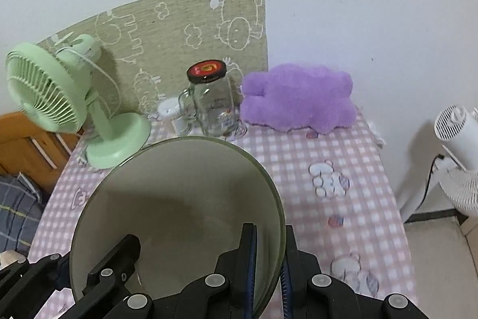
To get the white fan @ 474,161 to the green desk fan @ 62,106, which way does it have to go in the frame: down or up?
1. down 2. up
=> 2. up
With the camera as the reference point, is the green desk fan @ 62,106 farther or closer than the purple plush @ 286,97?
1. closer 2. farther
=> 1. closer
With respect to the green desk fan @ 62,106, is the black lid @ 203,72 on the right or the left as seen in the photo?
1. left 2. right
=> 2. right
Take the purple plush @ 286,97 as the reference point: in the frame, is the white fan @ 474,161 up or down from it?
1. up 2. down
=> 2. down
